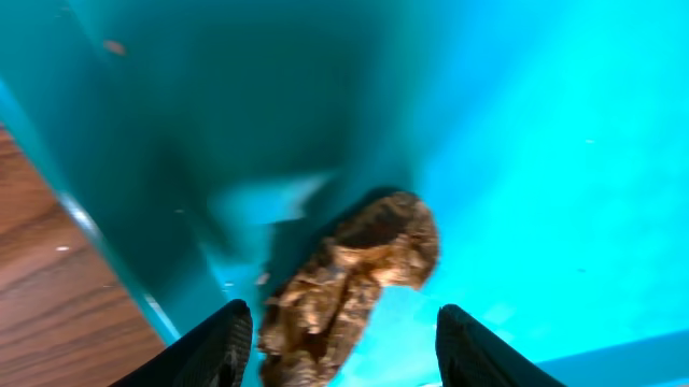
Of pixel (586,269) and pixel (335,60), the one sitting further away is pixel (586,269).
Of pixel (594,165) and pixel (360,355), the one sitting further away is pixel (360,355).
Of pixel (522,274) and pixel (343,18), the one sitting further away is pixel (522,274).
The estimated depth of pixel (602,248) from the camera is 119 millimeters.
